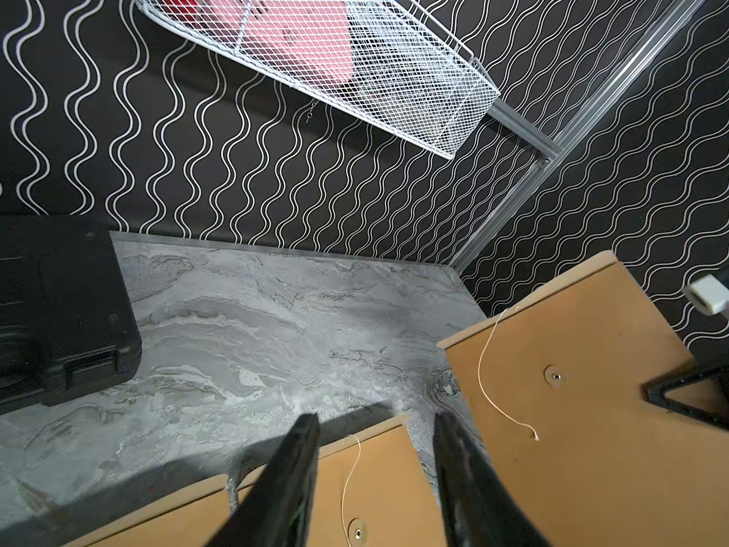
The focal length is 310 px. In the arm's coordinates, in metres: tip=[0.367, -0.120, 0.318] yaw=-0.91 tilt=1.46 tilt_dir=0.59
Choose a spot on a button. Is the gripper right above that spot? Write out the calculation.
Button: at (555, 376)
Where the gripper would land: below the image
Offset right in the image ≈ 0.289 m
Offset up in the image ≈ 0.174 m
Image right, in the arm's axes = (cos(yaw), sin(yaw)) = (cos(-0.91), sin(-0.91)) = (0.614, -0.790)
Image up, in the arm's axes = (-sin(yaw), cos(yaw)) = (0.790, 0.614)
Move = offset right * image right + offset up * image up = 0.289 * (0.614, -0.790) + 0.174 * (0.790, 0.614) = (0.315, -0.121) m
New position = tip + move = (0.367, -0.120) + (0.315, -0.121) = (0.682, -0.241) m
Length of the move = sqrt(0.315^2 + (-0.121)^2) = 0.337 m
Lined up (within 0.02 m)? 0.337 >= 0.02, so no
